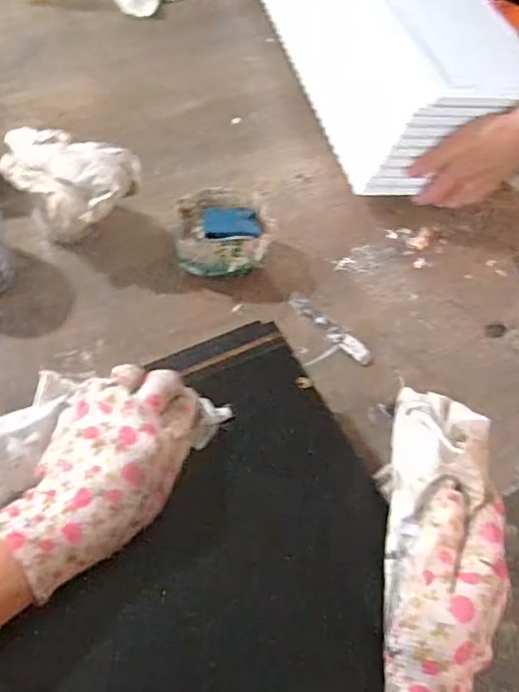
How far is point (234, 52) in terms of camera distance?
2.877 feet

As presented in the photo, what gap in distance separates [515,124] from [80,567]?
1.945 feet

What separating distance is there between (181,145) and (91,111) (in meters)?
0.15

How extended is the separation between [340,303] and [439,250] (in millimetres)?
153

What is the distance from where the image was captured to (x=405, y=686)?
34.6 cm

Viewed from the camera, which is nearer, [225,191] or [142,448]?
[142,448]

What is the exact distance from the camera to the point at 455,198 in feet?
2.33

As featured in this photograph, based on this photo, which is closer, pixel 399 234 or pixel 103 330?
pixel 103 330

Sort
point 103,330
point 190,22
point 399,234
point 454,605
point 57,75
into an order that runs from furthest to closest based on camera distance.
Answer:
point 190,22 > point 57,75 > point 399,234 > point 103,330 > point 454,605

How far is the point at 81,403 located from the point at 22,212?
35.1 centimetres

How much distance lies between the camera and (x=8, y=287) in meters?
0.60

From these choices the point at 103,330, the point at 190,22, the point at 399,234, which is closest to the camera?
the point at 103,330

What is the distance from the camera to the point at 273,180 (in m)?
0.74

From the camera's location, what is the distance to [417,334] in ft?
2.17

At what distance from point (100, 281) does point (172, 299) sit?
85 millimetres

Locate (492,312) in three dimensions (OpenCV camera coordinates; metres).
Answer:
(0.262, -0.042, 0.688)

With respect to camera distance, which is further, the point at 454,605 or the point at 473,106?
the point at 473,106

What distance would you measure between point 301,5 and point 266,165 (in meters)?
0.26

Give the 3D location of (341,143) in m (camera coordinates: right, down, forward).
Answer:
(0.102, -0.253, 0.715)

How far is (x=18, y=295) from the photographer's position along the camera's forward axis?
602 mm

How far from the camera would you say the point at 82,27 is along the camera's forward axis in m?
0.87

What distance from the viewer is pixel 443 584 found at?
1.152 feet

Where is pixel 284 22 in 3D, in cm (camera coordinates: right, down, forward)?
(3.8, -47.3, 81.0)
